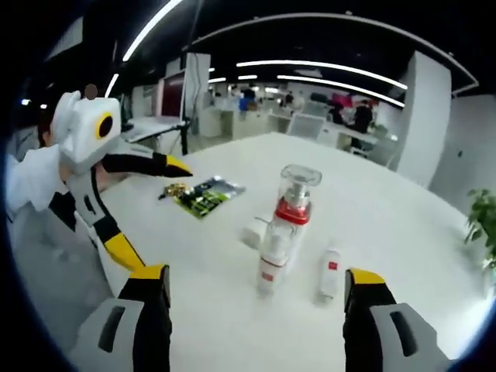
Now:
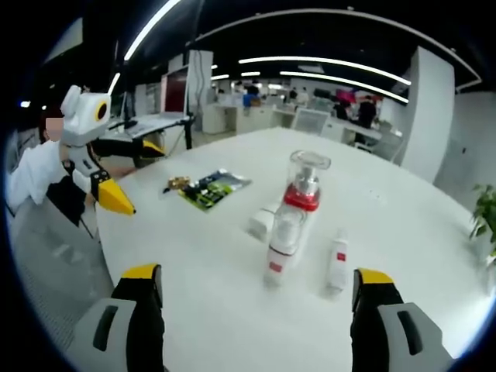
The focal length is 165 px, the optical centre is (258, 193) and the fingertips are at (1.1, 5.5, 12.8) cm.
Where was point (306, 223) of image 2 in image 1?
[297, 236]
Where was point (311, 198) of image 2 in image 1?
[302, 212]
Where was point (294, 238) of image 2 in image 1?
[284, 250]
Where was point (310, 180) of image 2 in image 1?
[301, 195]
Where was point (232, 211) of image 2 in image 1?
[226, 220]
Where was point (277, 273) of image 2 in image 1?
[269, 282]
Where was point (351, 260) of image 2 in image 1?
[343, 268]
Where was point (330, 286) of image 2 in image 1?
[322, 294]
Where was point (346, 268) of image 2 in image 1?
[338, 276]
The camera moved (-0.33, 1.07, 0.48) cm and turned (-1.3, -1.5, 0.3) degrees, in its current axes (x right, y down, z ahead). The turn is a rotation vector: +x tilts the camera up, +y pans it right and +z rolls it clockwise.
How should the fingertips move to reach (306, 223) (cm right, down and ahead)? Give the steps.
Match in image 1: (297, 236)
Lens distortion: small
With the camera's turn undone = (297, 236) rotated by (1.3, 1.5, -0.3) degrees = (302, 232)
Parallax in y = 232 - 223 = 9 px, too small to triangulate
Depth ~ 15.2 cm
Right of the camera ~ 4.6 cm
Down from the camera ~ 2.9 cm
Offset = (right, down, depth) - fingertips = (4.6, 2.9, 15.2) - (1.1, 5.5, 12.8) = (3.5, -2.6, 2.4) cm
Between the fingers? no
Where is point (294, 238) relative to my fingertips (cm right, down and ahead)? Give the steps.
Match in image 1: (284, 250)
Lens distortion: small
With the camera's turn undone = (284, 250) rotated by (1.3, 1.5, -0.3) degrees = (289, 246)
Parallax in y = 246 - 238 = 8 px, too small to triangulate
Depth ~ 14.9 cm
Right of the camera ~ 3.4 cm
Down from the camera ~ 4.2 cm
Offset = (right, down, depth) - fingertips = (3.4, 4.2, 14.9) - (1.1, 5.5, 12.8) = (2.3, -1.3, 2.1) cm
Between the fingers? no
